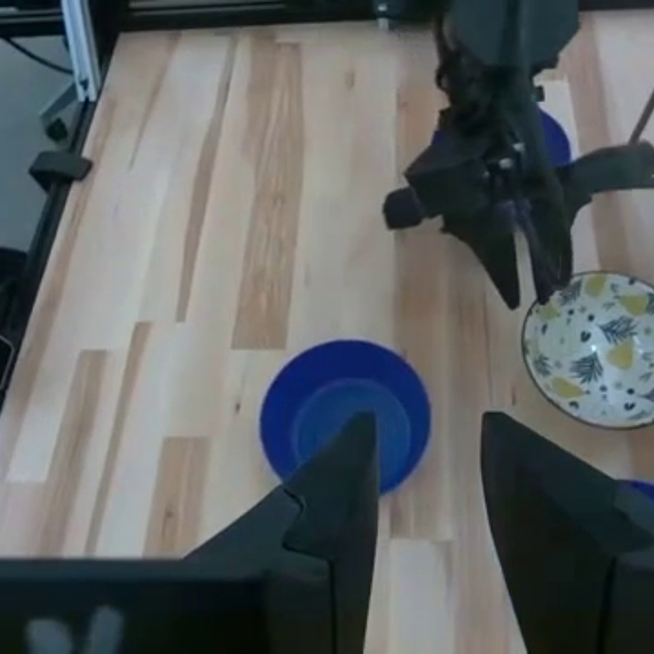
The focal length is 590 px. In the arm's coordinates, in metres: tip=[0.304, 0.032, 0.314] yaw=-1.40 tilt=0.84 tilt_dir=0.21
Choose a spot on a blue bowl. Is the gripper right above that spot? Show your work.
Blue bowl: pixel (347, 378)
Where the gripper would land: (412, 577)
Gap right in the image ≈ -0.046 m
Gap up in the image ≈ 0.141 m
Image right, in the arm's axes = (cos(yaw), sin(yaw)) = (cos(-1.40), sin(-1.40)) = (0.170, -0.985)
Image up, in the arm's axes = (-sin(yaw), cos(yaw)) = (0.985, 0.170)
Move = gap right · image right + gap up · image up = -0.046 · (0.170, -0.985) + 0.141 · (0.985, 0.170) = (0.131, 0.069) m
Target = tip + move = (0.304, 0.032) + (0.131, 0.069) = (0.435, 0.101) m
Distance to move = √(0.131² + 0.069²) = 0.148 m
Lined up (within 0.02 m)? 0.148 ≥ 0.02, so no
